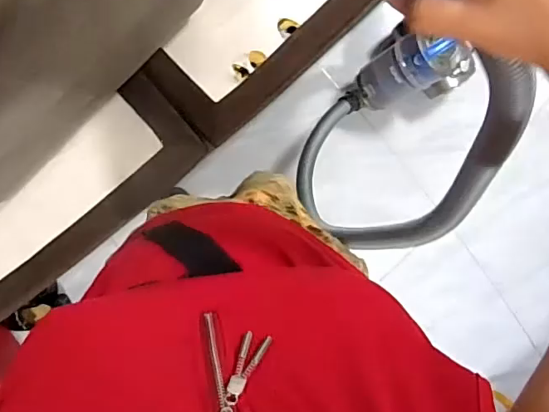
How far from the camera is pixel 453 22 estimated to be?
0.815 feet

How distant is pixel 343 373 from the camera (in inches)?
11.15

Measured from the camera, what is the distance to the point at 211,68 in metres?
1.179

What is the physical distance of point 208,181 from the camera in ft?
4.314

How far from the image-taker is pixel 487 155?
49.2 cm

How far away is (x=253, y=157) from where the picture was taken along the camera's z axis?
1363 mm

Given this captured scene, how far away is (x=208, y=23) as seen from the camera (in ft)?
3.888

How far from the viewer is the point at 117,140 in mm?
1148

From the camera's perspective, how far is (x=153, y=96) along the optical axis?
1.195m
